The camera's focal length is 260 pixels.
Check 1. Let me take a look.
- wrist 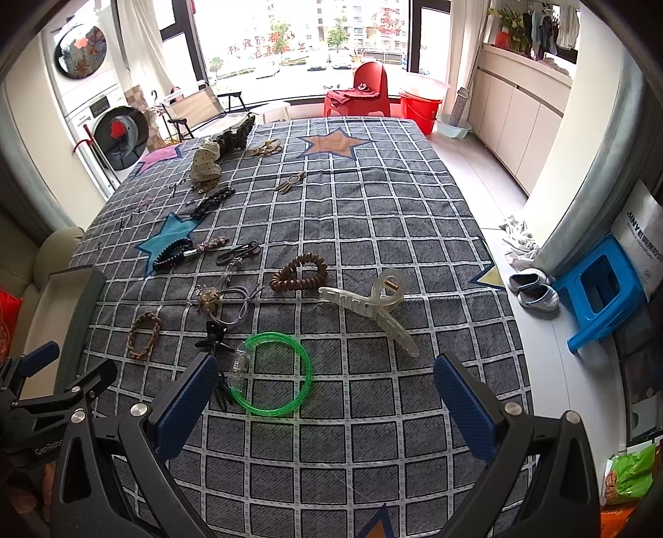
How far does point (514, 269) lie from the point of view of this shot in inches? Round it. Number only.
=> 36
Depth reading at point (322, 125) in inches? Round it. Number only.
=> 20
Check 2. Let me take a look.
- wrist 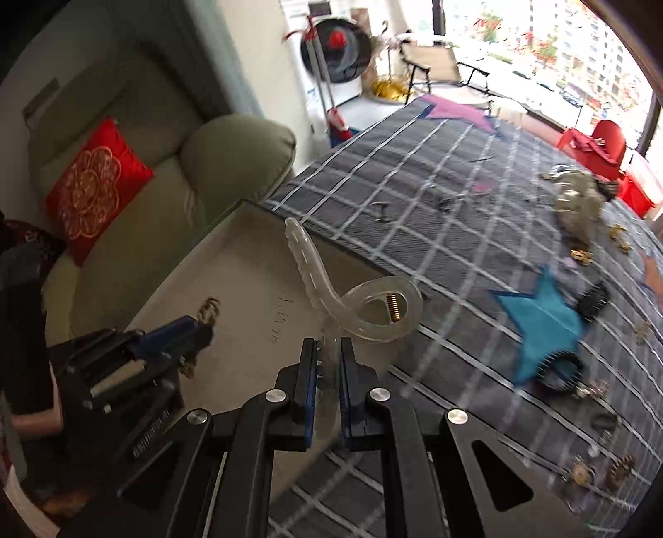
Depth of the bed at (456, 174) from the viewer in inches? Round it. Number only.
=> 10
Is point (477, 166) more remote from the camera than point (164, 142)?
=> no
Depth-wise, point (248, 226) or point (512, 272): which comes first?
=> point (512, 272)
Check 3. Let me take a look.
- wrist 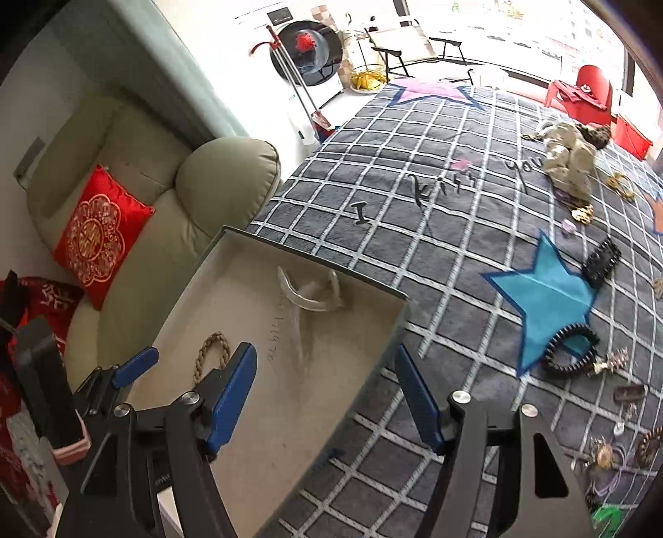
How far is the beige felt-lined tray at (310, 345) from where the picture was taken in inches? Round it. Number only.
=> 8
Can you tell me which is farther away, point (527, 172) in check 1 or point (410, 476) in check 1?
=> point (527, 172) in check 1
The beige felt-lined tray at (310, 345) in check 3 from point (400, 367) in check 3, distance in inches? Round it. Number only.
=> 4
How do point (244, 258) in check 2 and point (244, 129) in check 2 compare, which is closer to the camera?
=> point (244, 258) in check 2
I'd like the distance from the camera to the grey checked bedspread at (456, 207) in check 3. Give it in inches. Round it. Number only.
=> 8
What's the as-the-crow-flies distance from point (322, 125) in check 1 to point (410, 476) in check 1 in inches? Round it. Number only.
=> 24
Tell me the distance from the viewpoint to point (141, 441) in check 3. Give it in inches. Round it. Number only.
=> 2
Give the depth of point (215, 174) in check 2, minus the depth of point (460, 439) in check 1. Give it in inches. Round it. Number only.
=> 12
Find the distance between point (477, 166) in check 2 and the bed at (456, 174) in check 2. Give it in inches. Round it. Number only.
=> 2
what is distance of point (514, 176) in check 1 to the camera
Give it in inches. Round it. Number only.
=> 46
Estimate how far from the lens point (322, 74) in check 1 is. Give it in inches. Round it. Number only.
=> 63
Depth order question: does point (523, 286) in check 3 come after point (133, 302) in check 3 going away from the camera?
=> no
